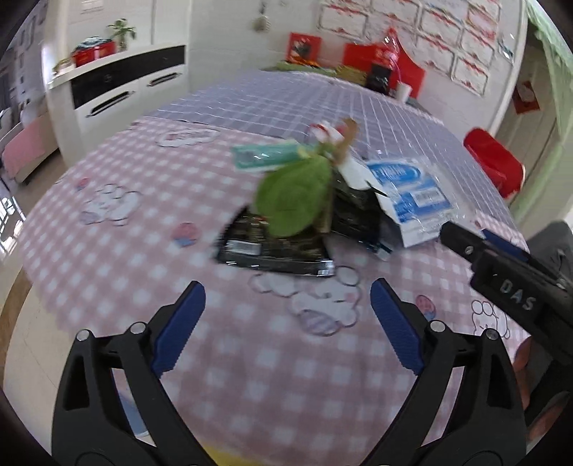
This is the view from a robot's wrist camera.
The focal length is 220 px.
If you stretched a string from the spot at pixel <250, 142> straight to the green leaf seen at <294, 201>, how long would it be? 18.3 cm
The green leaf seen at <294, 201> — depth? 14.6 cm
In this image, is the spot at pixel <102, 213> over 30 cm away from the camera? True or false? False
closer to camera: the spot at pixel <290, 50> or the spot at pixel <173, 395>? The spot at pixel <173, 395>
